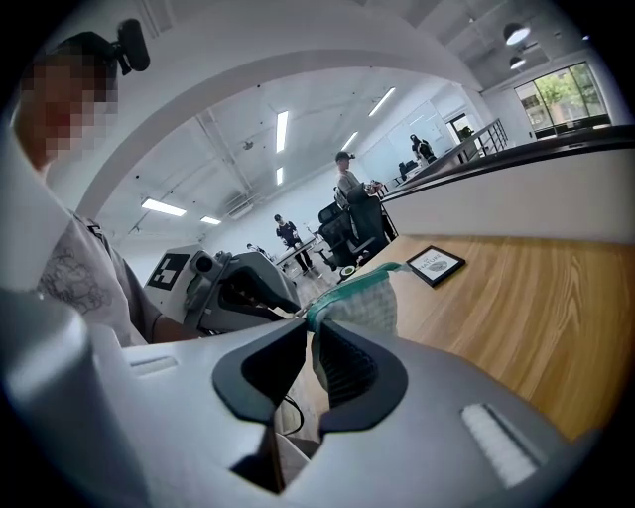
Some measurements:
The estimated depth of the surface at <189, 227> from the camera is 158in.
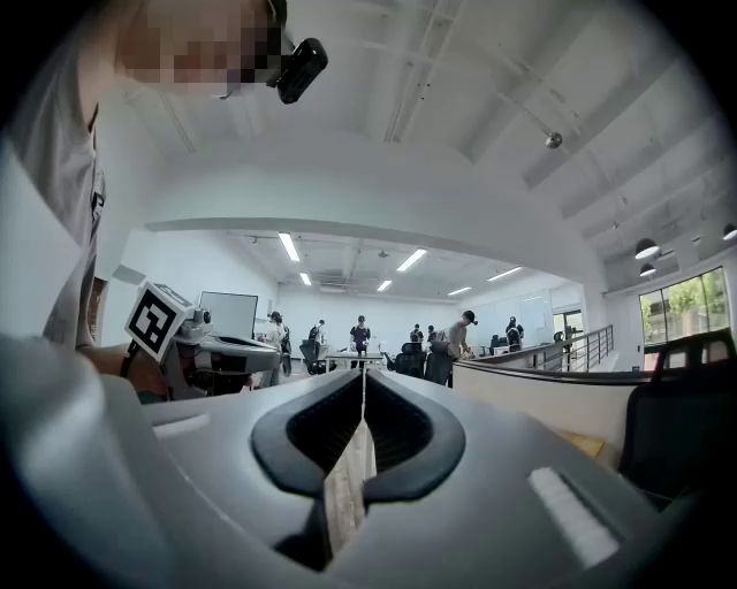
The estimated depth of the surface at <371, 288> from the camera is 214in.
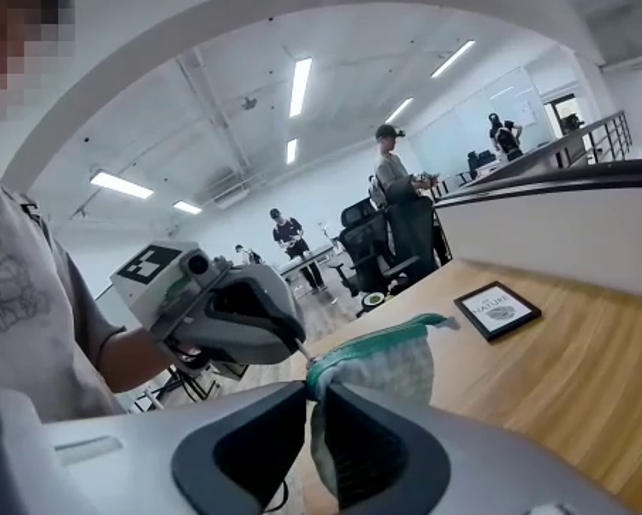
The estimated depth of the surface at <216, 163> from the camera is 168in.
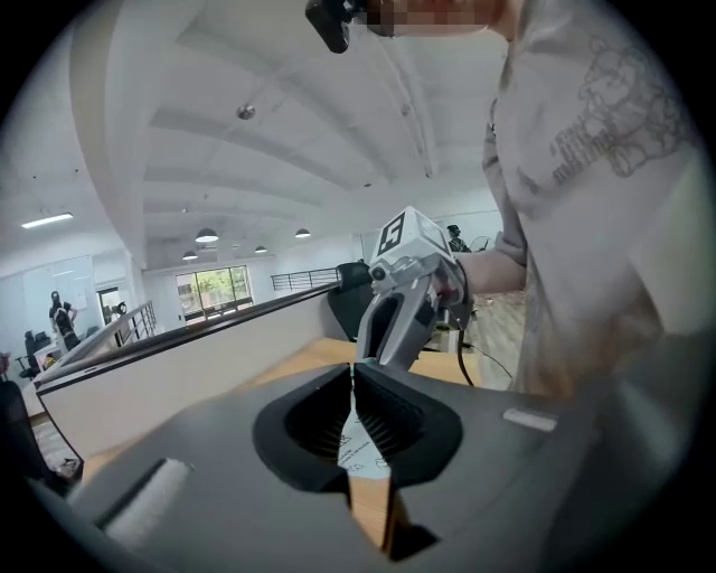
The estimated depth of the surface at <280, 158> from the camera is 118in.
